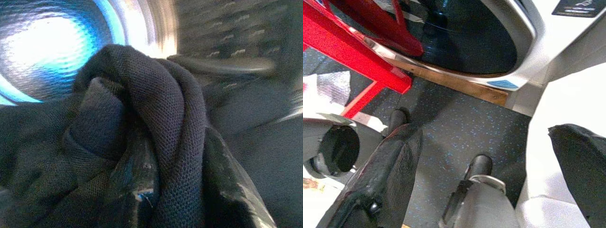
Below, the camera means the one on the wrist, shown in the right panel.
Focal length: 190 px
- Estimate, in the real 3D scene, the distance from the floor at <459, 119> to the spot at <402, 68>. No need to be exact.
- 13 inches
- How far is the floor at <459, 119> from where the picture was taken? No need to be exact.
- 26 inches
- Am I right that the spot at <377, 138> is closer to the camera than the spot at <504, 142>, or not? Reply YES or NO.
- YES
- For this image, determine the depth of the spot at <488, 115>. No need to be exact.
- 25 inches
- How far does the camera sit from the spot at <402, 68>? No need to be exact.
- 30 inches
- farther from camera: the spot at <481, 106> than the spot at <350, 130>? Reply YES or NO.
- YES
- Report the depth value at the spot at <572, 183>. No need to be exact.
- 3 inches
